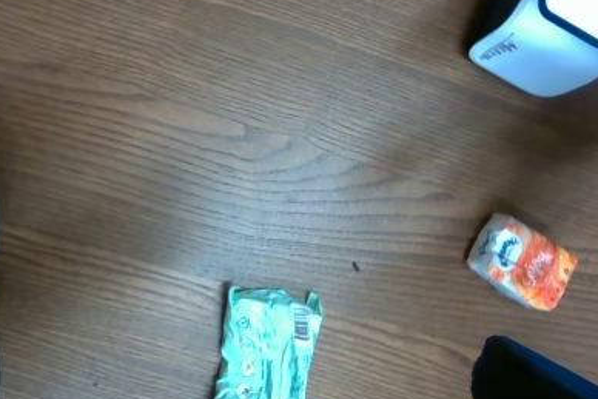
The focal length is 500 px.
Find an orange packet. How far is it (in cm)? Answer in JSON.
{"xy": [517, 258], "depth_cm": 39.5}
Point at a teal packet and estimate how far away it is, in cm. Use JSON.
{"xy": [270, 321], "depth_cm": 37.1}
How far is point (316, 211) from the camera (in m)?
0.404
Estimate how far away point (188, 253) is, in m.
0.387
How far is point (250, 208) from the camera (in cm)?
39.5
